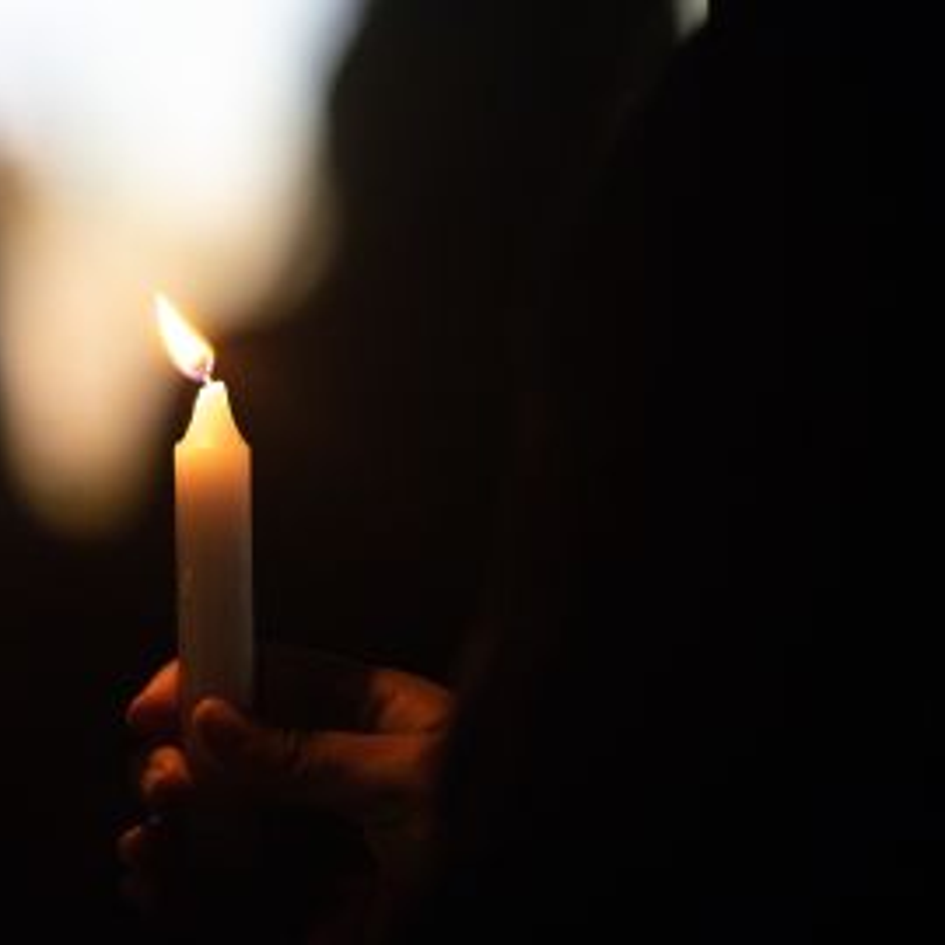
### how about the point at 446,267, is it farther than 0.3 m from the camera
Yes

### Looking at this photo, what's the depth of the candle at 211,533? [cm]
49.4

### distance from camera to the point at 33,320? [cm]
56.8

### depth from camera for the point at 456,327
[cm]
60.2

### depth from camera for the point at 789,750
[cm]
42.0

